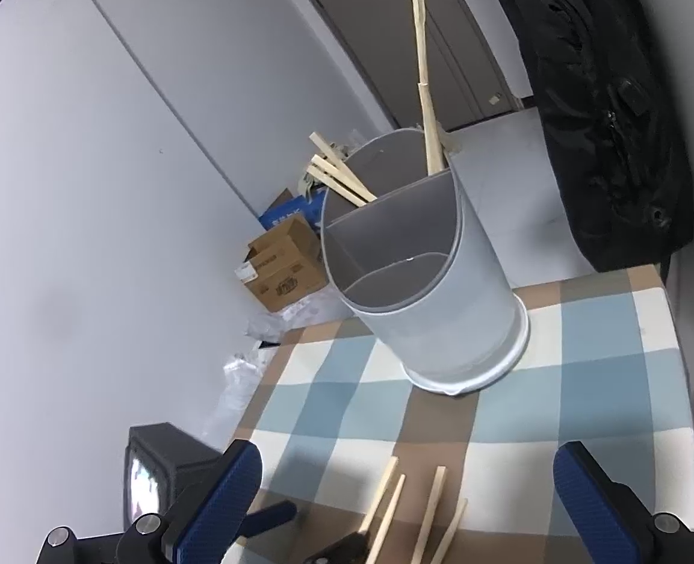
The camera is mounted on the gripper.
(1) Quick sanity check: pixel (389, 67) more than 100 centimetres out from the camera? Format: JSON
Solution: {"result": true}
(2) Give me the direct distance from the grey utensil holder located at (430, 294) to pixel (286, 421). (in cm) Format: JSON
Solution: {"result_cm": 23.8}
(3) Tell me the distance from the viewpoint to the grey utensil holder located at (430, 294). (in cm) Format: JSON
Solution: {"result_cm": 21.1}
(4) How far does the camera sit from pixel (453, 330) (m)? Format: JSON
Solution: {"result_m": 0.228}
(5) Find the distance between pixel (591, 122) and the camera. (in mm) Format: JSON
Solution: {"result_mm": 282}
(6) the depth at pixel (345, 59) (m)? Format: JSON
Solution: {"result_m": 2.218}
